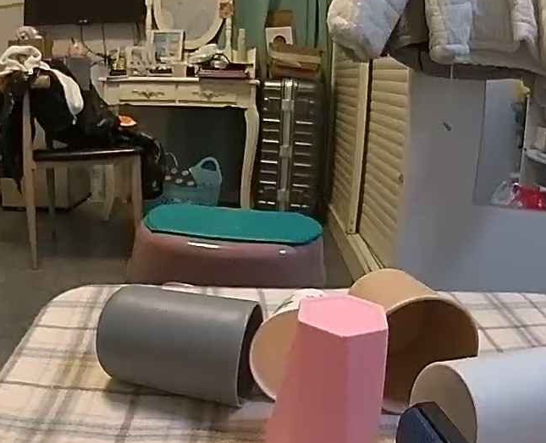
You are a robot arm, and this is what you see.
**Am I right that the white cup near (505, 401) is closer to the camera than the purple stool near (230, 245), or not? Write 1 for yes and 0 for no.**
1

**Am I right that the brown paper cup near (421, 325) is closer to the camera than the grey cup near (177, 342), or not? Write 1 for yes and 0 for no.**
0

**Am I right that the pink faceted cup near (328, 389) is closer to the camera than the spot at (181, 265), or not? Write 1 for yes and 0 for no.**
1

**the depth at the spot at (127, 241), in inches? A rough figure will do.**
87in

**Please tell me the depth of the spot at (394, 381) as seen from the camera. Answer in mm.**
374mm

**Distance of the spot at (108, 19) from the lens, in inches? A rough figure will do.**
104in

